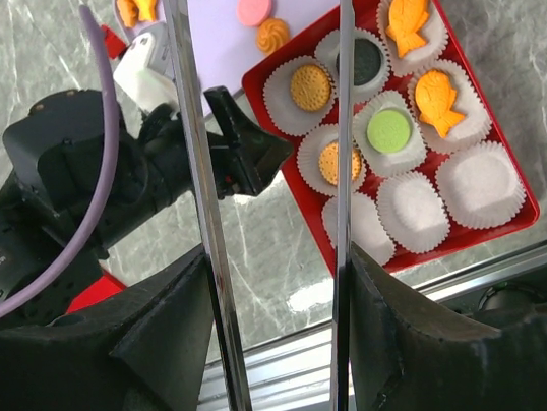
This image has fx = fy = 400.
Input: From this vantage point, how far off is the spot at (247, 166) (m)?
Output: Its depth is about 0.352 m.
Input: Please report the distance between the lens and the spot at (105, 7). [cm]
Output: That's 57.4 cm.
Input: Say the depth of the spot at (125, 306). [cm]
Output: I'd estimate 8.7 cm.
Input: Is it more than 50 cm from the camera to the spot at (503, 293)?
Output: No.
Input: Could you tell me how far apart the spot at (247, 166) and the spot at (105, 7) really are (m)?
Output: 0.398 m or so.
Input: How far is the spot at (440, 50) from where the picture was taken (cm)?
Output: That's 37.2 cm.
